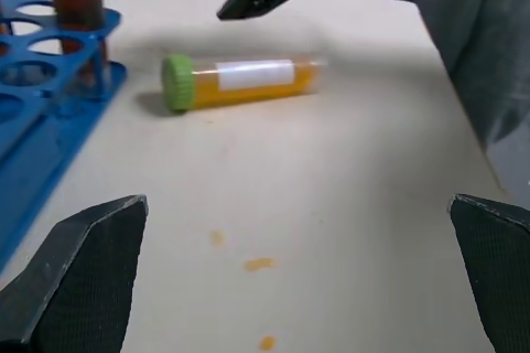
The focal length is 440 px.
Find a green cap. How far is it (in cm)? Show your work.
Position in the image: (177, 66)
Edge pixels: (178, 54), (178, 111)
Size in the image = 111 - 54 = 57 px
Actual size ≈ 3.5 cm
Distance = focal length × actual size / size in the image = 440 × 3.5 / 57 = 27.0 cm
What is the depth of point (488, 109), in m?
0.774
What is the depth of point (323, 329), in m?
0.165
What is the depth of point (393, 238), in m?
0.210
